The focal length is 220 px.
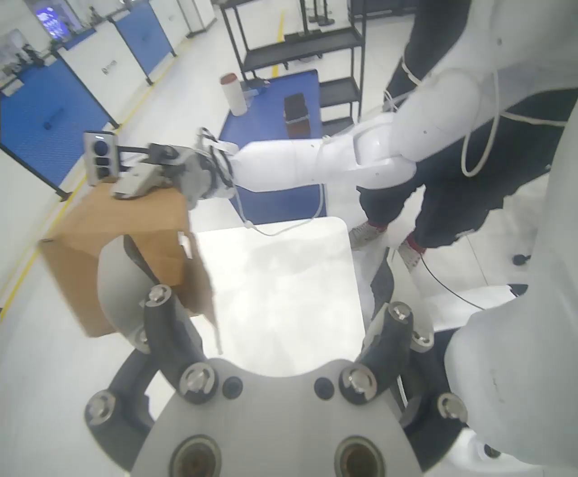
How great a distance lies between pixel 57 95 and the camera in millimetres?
2370

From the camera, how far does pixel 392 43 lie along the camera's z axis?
2769mm

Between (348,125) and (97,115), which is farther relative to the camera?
(97,115)

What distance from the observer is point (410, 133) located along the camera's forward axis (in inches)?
11.35

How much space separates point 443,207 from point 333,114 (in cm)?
186.7

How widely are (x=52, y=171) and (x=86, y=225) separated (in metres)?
3.552

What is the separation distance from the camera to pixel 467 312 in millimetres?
768

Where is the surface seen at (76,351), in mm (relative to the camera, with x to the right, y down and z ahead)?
(-1451, 803, 1423)

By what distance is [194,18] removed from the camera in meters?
4.633

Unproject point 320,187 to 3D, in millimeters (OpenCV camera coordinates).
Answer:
(147, -189, 803)

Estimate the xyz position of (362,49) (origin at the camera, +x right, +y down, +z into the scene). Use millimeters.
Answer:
(512, -1185, 1289)

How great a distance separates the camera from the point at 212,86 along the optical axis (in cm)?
317.0

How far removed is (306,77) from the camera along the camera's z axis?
1.011 m

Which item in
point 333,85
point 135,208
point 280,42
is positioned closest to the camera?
point 135,208

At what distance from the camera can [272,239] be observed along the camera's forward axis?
726mm

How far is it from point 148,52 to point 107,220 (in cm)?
547.0

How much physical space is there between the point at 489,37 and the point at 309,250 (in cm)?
56.6

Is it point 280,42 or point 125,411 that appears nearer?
point 125,411

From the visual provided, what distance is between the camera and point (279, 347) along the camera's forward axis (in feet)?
1.798

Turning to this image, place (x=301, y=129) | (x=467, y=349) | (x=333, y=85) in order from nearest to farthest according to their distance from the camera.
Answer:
(x=467, y=349) → (x=301, y=129) → (x=333, y=85)

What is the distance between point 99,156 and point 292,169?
0.263m

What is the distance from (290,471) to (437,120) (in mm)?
336

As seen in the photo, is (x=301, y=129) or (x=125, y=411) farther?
(x=301, y=129)
